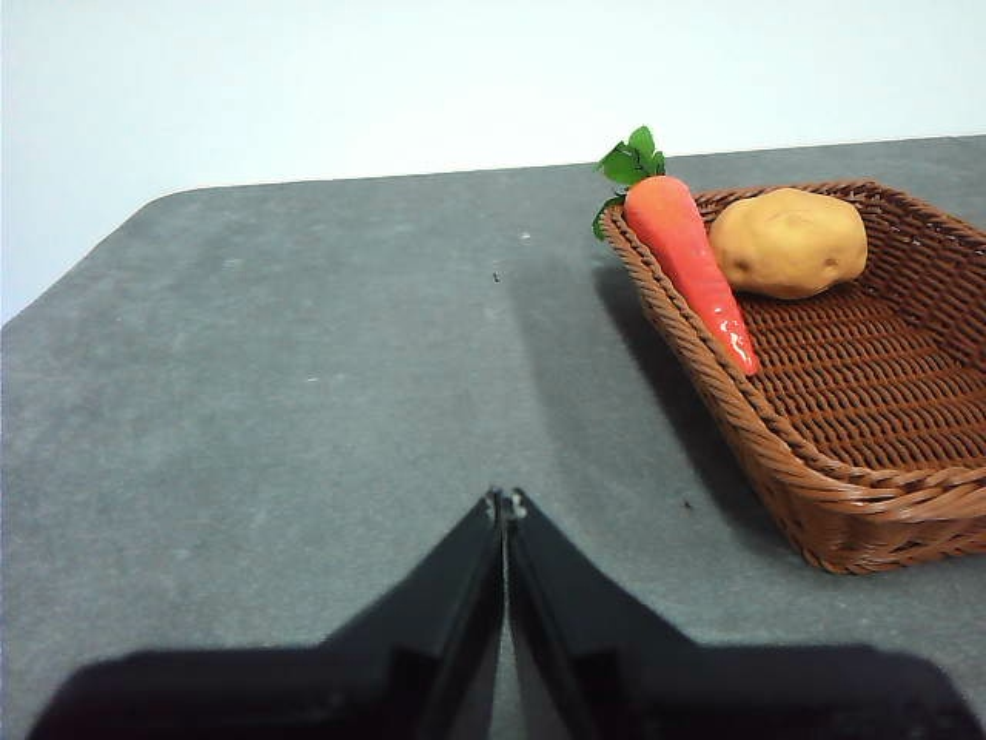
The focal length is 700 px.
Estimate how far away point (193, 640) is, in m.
0.25
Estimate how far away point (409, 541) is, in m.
0.28
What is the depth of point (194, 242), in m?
0.59
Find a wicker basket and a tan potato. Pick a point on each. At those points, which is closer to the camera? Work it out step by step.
Wicker basket: at (857, 430), depth: about 31.9 cm
Tan potato: at (786, 242), depth: about 39.5 cm
Comparison: 31.9 < 39.5
Closer to the camera: wicker basket
